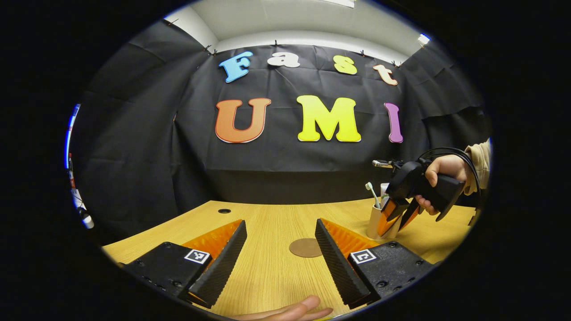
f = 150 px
Find the distance between the spot at pixel (278, 234) and the spot at pixel (323, 90). Use m. No need to be exact.
=> about 0.83 m
Between the spot at pixel (278, 234) and the spot at pixel (350, 240), what's closest to the camera?
=> the spot at pixel (350, 240)
Estimate the camera's range to the spot at pixel (308, 103). Use m. No need to be exact.
=> about 0.70 m
Distance of the spot at pixel (308, 177) from the lens? Use m. No need to be exact.
=> about 0.66 m
Work out how far the spot at pixel (293, 131) is from the camera's viewpoint. Use m. No need to be exact.
=> about 0.68 m
What's the distance to the spot at pixel (210, 140) from the camera position? Use m. No need to be exact.
=> about 0.63 m
dist the spot at pixel (308, 103) to the spot at pixel (308, 177)? Use m. No need to be exact.
=> about 0.44 m
